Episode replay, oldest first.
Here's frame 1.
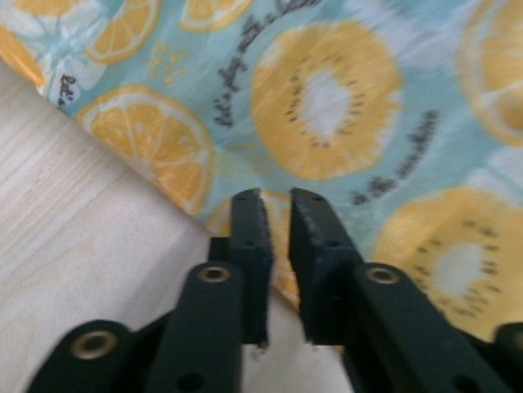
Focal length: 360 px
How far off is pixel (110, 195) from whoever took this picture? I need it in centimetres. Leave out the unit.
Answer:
13.2
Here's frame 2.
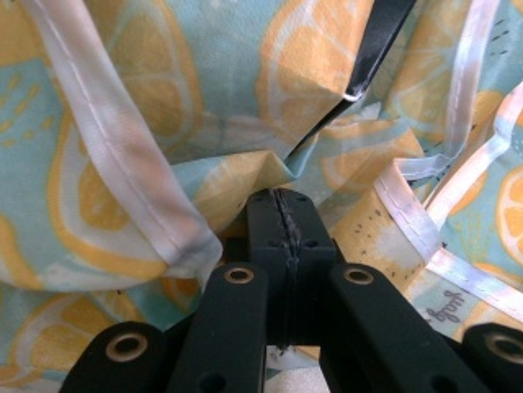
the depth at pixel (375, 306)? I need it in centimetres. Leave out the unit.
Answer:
6.4
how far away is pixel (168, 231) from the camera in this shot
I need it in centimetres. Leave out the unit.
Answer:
8.4
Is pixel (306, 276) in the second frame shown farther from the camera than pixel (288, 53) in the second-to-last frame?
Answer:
No
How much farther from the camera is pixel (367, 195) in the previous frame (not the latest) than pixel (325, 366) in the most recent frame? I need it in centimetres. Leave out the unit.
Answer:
4.2
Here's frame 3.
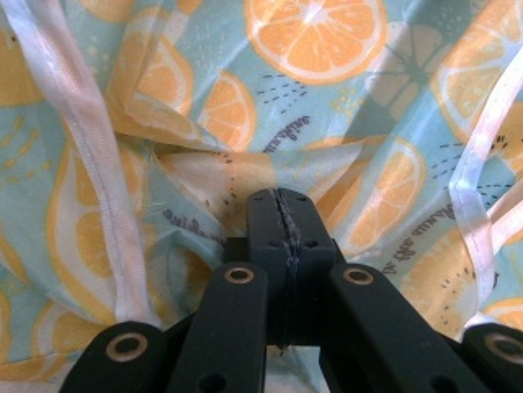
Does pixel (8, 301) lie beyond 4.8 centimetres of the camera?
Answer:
Yes
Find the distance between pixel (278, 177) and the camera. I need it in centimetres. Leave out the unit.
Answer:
9.9
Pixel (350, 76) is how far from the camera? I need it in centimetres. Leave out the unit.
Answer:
12.5
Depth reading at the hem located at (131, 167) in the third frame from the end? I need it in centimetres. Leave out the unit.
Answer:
12.9
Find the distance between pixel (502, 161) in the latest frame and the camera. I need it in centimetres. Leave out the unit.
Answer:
11.7
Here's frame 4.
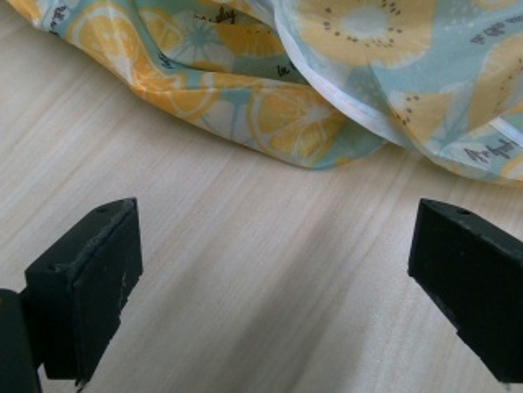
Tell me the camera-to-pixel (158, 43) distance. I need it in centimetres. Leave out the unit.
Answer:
15.1
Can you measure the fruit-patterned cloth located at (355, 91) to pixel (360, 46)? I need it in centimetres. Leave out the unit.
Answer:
1.3
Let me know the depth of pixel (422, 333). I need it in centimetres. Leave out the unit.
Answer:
13.2
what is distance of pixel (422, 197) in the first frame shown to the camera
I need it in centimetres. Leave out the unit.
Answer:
12.0
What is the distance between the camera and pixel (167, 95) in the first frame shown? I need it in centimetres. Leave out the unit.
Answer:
12.4
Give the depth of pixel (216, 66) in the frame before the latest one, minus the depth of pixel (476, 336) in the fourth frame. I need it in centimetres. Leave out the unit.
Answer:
4.1
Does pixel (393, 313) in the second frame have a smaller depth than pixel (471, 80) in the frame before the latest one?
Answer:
Yes
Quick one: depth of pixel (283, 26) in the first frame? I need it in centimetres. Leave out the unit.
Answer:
13.1
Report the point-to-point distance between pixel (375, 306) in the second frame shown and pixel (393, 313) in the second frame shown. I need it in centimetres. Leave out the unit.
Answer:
0.3
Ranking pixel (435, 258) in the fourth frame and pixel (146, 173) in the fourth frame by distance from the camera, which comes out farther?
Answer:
pixel (146, 173) in the fourth frame
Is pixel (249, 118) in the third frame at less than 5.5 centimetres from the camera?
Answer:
No
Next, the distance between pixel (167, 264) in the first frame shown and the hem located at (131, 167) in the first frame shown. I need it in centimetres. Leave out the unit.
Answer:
3.8
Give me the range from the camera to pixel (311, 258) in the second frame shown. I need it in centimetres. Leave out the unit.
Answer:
8.0
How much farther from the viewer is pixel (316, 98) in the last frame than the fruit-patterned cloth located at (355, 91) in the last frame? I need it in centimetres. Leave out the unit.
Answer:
2.3
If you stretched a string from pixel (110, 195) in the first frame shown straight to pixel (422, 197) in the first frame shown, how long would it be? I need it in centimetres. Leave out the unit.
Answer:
11.1
